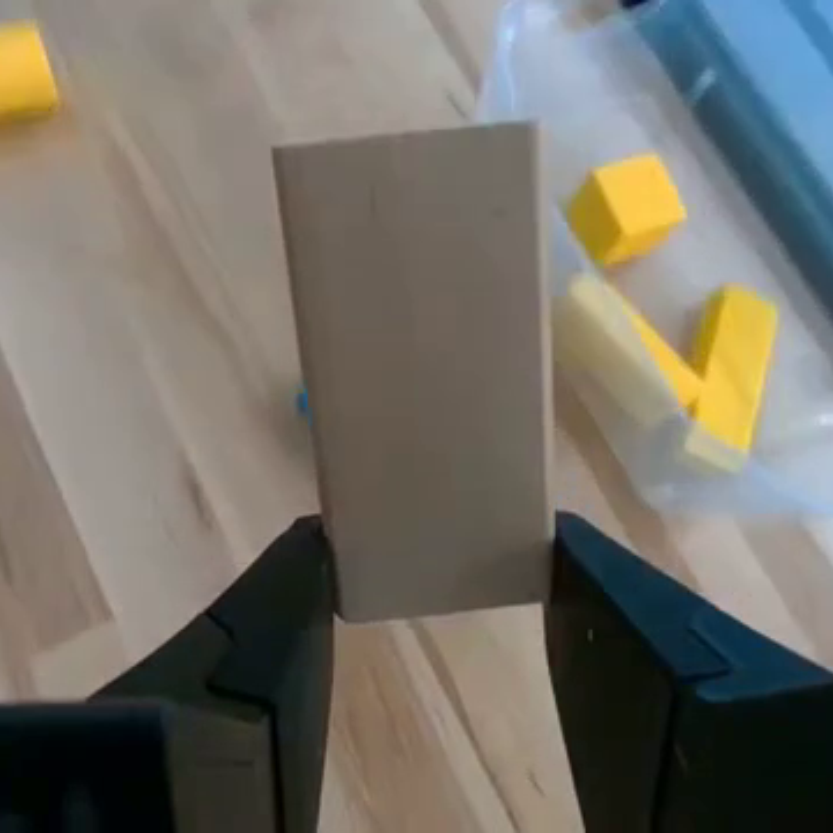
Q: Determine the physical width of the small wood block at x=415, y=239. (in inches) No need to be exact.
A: 1 inch.
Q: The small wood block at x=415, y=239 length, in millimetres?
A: 58 millimetres.
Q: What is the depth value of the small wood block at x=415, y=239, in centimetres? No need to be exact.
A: 8 centimetres.
